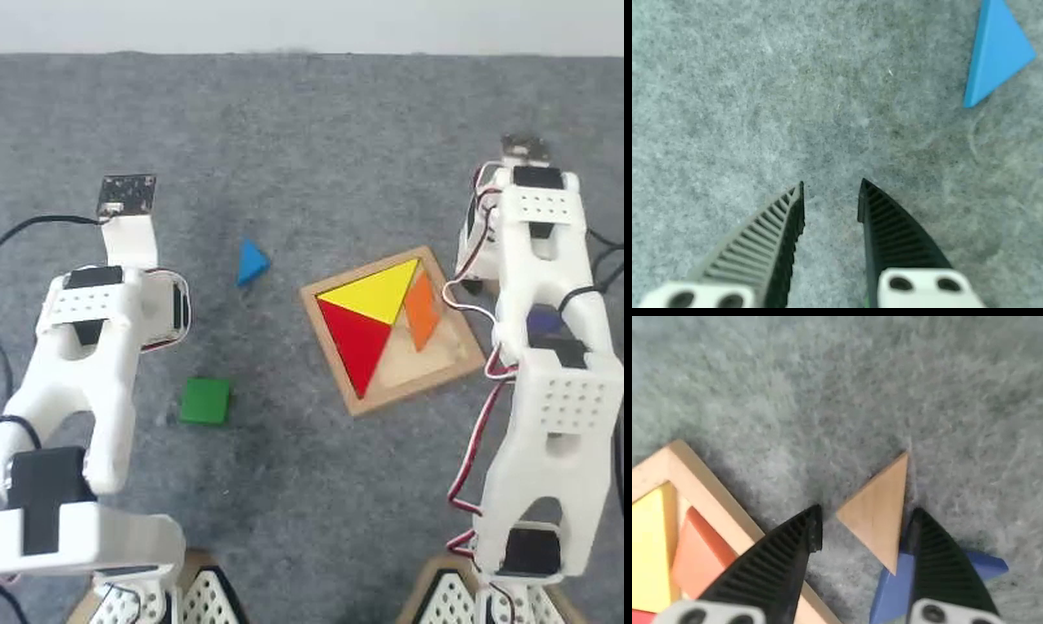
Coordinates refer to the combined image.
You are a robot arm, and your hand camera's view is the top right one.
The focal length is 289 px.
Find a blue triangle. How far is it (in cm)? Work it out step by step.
Pixel: (998, 55)
Edge pixels: (972, 51), (1029, 62)
Span in the image = sqrt((1029 - 972)^2 + (62 - 51)^2) = 58 px
Real span: about 2.3 cm
Depth = focal length * real span / span in the image = 289 * 2.3 / 58 = 11.5 cm
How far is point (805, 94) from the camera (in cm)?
12.9
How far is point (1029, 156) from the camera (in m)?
0.137
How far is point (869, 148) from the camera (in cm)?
13.4
